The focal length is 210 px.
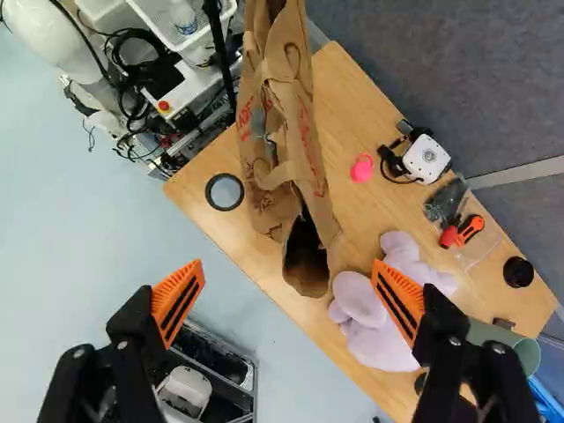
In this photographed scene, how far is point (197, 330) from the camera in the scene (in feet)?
3.711

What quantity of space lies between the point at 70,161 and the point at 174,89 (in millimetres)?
847

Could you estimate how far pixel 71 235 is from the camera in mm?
1058

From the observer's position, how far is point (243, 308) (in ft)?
3.925

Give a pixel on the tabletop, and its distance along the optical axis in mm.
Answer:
(353, 115), 563 mm

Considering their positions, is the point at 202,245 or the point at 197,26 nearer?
the point at 197,26

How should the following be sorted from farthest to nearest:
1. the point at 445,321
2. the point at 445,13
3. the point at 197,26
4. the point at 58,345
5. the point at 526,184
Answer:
the point at 58,345 → the point at 197,26 → the point at 526,184 → the point at 445,13 → the point at 445,321

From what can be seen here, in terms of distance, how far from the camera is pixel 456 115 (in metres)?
0.507

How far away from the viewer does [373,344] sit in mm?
380

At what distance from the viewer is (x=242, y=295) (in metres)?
1.198

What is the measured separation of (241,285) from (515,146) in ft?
3.955

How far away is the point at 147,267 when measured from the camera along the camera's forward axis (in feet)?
3.661

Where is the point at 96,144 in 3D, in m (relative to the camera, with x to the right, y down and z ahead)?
(-1.015, -0.396, 1.092)

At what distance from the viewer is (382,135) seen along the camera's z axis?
571 millimetres

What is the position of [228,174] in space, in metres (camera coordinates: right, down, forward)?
(-0.149, -0.111, 0.518)

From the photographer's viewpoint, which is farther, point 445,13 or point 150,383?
point 445,13

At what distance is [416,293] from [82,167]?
5.005 feet

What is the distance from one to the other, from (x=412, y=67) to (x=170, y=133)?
809 millimetres

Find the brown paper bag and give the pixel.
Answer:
(305, 131)
